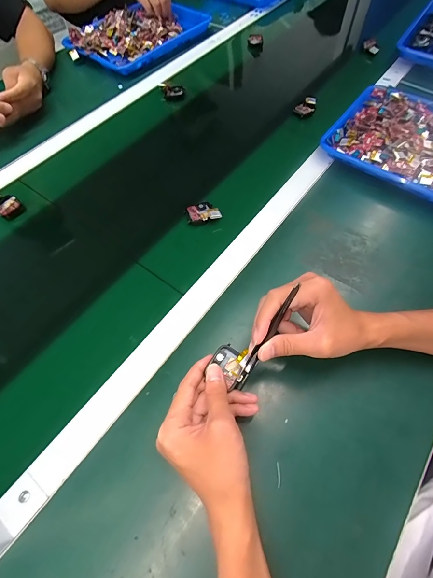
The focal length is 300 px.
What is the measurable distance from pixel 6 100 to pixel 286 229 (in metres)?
0.562

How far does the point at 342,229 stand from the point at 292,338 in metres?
0.250

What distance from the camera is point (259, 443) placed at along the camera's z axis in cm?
33.4

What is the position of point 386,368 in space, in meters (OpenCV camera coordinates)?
(0.210, 0.097, 0.365)

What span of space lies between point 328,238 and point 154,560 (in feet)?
1.437

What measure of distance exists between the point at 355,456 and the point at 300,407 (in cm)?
7.0

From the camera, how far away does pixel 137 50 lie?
71.6 cm

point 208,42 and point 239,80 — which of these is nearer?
point 208,42

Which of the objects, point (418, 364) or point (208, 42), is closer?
point (418, 364)

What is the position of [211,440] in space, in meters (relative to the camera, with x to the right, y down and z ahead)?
(-0.004, 0.133, 0.268)

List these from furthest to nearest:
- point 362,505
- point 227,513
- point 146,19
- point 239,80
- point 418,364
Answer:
1. point 239,80
2. point 146,19
3. point 418,364
4. point 362,505
5. point 227,513

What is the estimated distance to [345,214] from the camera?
1.568ft

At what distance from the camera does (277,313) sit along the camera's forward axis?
29.1 cm

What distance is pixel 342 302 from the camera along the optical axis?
0.307m

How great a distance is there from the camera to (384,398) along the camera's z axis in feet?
1.141

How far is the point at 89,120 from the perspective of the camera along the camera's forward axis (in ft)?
2.070

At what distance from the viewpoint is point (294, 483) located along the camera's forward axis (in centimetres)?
31.6

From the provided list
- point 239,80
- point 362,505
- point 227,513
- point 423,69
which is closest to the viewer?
point 227,513

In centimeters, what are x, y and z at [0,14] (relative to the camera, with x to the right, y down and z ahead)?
(-52.4, -67.0, 73.7)

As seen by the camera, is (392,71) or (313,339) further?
(392,71)

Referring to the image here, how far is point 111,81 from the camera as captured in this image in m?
0.691

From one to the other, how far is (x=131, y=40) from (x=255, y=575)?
979mm

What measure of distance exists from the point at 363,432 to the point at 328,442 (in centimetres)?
4.0
